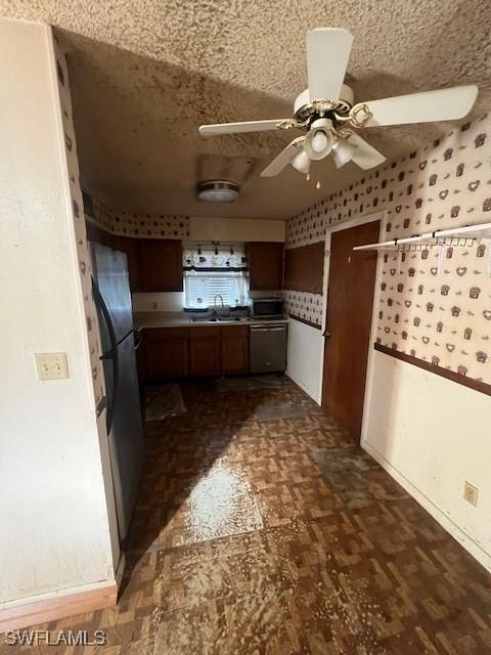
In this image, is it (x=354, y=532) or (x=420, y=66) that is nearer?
(x=420, y=66)

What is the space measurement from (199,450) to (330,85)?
2.48m

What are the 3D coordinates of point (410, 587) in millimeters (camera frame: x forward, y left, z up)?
(1396, -810, -1277)

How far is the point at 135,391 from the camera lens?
2.08 m

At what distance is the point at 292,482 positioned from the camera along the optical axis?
208cm

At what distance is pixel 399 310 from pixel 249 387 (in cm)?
222

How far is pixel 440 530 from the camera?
5.62 ft

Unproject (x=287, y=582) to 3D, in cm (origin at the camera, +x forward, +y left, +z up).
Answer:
(142, -21, -127)

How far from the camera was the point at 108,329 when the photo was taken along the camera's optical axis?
1.37 metres

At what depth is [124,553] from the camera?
1554 mm

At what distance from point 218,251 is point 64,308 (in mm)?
3369

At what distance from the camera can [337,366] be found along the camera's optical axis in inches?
114

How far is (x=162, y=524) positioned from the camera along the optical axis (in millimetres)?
1736

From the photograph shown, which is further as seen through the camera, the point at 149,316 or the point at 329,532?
the point at 149,316

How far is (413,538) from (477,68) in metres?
2.35

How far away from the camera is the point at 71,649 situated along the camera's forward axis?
1173 millimetres

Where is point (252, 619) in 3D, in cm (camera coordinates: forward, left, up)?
(127, -3, -130)

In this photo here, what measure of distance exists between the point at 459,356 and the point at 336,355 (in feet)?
4.37

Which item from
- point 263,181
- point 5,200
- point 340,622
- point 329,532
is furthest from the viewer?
point 263,181

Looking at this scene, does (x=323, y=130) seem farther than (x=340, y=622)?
No

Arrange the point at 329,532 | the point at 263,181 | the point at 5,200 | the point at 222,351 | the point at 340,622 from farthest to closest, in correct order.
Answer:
the point at 222,351 > the point at 263,181 > the point at 329,532 > the point at 340,622 > the point at 5,200

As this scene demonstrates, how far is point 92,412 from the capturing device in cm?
121

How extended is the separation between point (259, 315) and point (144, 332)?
162 cm
